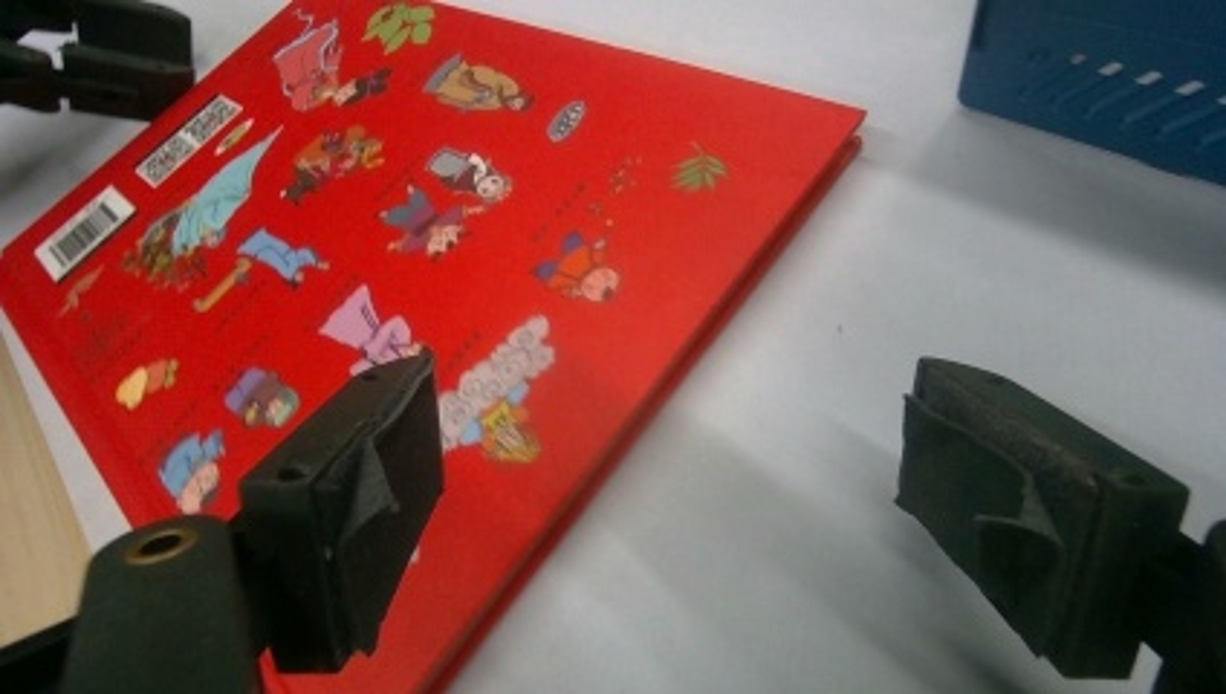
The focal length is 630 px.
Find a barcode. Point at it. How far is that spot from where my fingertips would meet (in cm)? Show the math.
Where the fingertips would meet: pixel (661, 384), depth ≈ 11.2 cm
Barcode: pixel (85, 229), depth ≈ 22.7 cm
Ahead = object depth − fingertip depth = 22.7 − 11.2 = 11.5 cm
Right of the fingertips ≈ -20.1 cm
Down from the fingertips ≈ -4.9 cm
Total distance = √(ahead² + right² + down²) = √(11.5² + (-20.1)² + (-4.9)²) = 23.7 cm
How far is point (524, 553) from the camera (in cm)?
12.4
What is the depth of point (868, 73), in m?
0.162
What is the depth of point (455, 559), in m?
0.127
